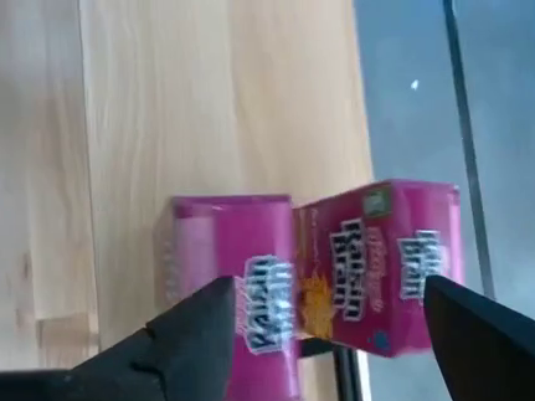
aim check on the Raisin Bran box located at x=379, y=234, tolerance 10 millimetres No
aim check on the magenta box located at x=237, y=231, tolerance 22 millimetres No
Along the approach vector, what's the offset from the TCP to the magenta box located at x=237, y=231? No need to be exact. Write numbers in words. Seventy-three millimetres
